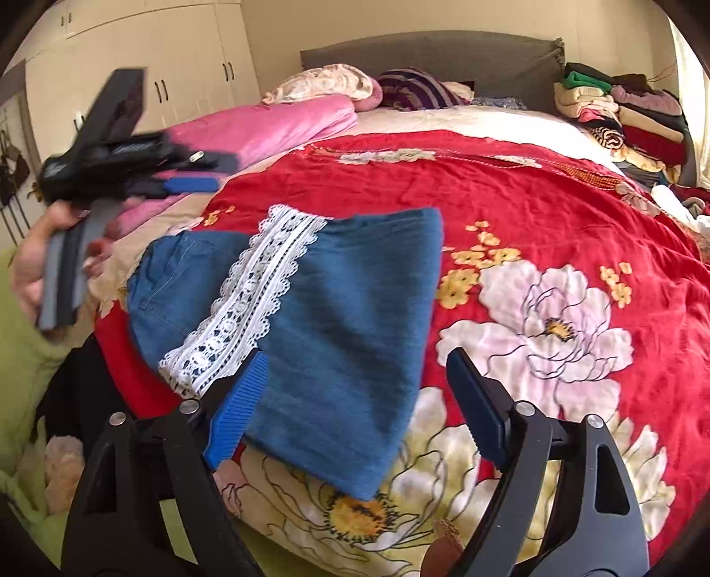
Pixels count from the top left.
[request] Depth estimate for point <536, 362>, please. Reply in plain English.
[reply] Maybe 15.0cm.
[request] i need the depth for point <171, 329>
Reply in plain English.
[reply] Looks like 21.3cm.
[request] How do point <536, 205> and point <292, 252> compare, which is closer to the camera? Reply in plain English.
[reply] Point <292, 252> is the nearer one.
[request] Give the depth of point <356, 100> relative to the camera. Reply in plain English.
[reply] Close to 122.1cm.
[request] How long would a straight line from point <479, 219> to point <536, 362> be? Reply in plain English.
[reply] ~19.2cm
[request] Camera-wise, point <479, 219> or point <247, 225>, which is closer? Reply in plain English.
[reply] That's point <479, 219>.
